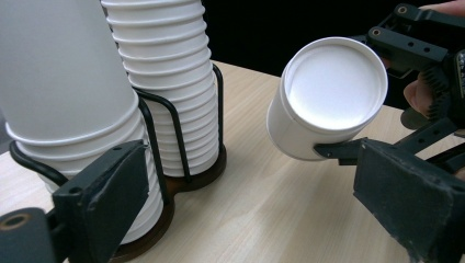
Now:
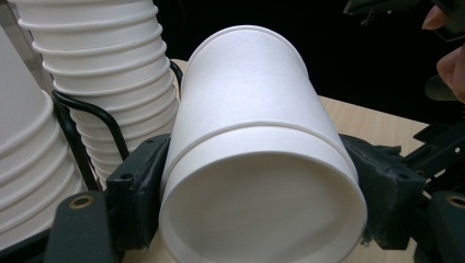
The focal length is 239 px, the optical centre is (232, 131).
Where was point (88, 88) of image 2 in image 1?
[157, 84]
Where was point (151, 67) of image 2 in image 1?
[201, 68]
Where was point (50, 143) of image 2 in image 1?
[138, 122]
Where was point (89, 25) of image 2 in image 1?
[164, 40]
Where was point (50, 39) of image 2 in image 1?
[136, 50]
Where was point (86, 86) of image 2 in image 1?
[156, 82]
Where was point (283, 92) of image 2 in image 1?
[303, 89]
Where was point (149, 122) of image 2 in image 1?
[197, 110]
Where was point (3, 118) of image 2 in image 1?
[119, 104]
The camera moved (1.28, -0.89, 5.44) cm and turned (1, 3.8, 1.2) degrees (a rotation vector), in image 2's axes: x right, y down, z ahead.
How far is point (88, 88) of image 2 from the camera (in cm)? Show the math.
Same point in image 1: (157, 84)
Lens distortion: small
Without the rotation = (157, 84) rotated by (-1, -3.8, -1.2) degrees = (139, 89)
Parallax in x = 139 - 88 = 51 px
Pixels from centre = 139 - 232 = -93 px
Depth = (focal length * move right - pixels from centre * move ahead) / parallax = (239 * 1.28 - (-93) * 5.44) / 51 = (305.92 - (-505.92)) / 51 = 811.84 / 51 = 15.9 cm
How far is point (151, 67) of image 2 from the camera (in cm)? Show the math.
Same point in image 1: (201, 68)
Lens distortion: small
Without the rotation = (201, 68) rotated by (-1, -3.8, -1.2) degrees = (184, 73)
Parallax in x = 184 - 151 = 33 px
Pixels from centre = 184 - 232 = -48 px
Depth = (focal length * move right - pixels from centre * move ahead) / parallax = (239 * 1.28 - (-48) * 5.44) / 33 = (305.92 - (-261.12)) / 33 = 567.04 / 33 = 17.2 cm
